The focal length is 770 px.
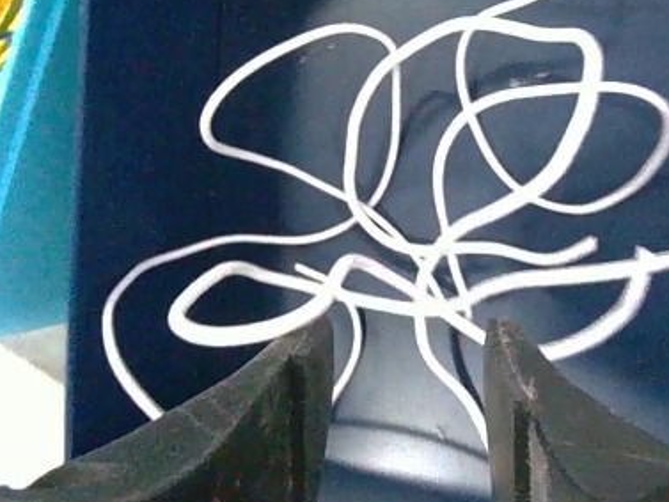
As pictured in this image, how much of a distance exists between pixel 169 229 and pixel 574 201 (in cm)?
10.5

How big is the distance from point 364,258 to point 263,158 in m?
0.041

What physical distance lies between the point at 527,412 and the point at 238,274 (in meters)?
0.139

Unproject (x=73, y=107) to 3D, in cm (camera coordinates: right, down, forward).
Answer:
(-6.5, -3.6, 20.3)

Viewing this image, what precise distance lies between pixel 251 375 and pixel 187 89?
117 mm

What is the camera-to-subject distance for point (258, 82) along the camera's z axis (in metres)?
0.221

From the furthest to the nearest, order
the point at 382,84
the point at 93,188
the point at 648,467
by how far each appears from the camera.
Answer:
the point at 382,84 → the point at 93,188 → the point at 648,467

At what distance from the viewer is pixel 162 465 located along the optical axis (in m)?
0.080

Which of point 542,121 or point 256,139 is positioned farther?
point 256,139

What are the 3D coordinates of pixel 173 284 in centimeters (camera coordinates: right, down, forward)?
(-4.2, 0.9, 21.1)

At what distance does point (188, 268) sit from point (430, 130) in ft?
0.248

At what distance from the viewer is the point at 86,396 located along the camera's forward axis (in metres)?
0.188

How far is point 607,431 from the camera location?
0.084 metres

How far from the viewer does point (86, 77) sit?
0.177 metres

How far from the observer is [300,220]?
21.9 centimetres

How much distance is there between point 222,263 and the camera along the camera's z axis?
8.77 inches

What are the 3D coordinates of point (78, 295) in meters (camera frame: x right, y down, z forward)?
(-0.057, 0.010, 0.183)

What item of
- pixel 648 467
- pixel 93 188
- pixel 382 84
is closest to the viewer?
pixel 648 467

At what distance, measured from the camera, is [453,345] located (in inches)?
8.01

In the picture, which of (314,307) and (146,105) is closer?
(146,105)

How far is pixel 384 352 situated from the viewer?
0.212 metres

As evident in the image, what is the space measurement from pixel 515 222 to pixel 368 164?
0.044 meters
